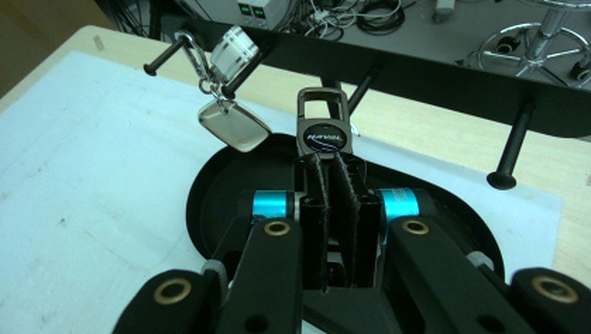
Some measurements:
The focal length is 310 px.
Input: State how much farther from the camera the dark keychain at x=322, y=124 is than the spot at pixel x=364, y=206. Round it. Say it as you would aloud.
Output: Three inches.
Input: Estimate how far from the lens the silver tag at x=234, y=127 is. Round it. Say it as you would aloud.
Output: Eleven inches.
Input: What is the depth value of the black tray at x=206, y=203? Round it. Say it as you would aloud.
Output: Fourteen inches.
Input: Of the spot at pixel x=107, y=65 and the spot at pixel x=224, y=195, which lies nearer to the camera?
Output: The spot at pixel x=224, y=195.
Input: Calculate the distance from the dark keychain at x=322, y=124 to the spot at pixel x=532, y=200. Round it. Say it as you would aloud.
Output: Ten inches.
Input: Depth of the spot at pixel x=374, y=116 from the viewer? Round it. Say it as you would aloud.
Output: Fifteen inches.
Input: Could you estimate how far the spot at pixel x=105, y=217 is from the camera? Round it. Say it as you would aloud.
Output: Fourteen inches.
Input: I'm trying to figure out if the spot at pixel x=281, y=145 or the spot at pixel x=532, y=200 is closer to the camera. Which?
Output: The spot at pixel x=532, y=200.
